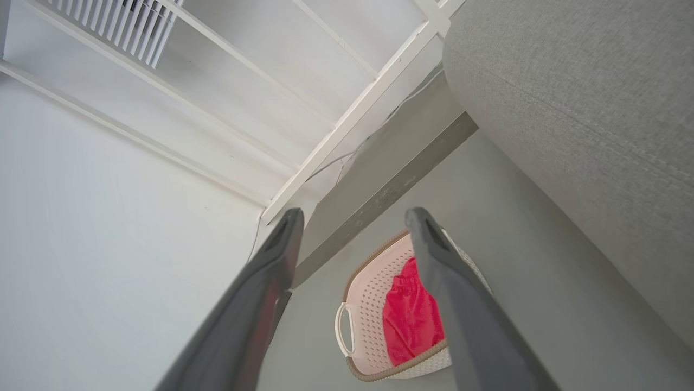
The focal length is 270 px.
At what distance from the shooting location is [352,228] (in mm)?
894

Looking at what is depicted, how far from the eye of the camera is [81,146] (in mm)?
720

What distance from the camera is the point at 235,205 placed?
970mm

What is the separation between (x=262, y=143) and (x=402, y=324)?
0.65 metres

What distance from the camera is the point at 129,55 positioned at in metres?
0.68

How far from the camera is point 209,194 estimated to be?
92.4 centimetres

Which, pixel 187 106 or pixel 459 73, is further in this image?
pixel 187 106

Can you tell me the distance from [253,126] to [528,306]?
862 mm

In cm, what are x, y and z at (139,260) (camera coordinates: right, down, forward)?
(-65.4, 20.9, 81.6)

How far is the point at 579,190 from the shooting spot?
208 millimetres

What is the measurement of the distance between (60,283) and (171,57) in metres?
0.70

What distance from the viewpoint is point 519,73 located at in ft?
0.82

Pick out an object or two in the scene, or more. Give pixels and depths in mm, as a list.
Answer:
- basket (368, 309): 588 mm

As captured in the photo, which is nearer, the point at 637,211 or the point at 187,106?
the point at 637,211

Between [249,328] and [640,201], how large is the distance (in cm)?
22.2

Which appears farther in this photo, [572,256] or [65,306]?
[65,306]

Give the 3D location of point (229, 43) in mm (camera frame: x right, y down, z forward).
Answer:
(-300, -383, 664)

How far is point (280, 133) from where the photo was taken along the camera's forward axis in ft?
2.96
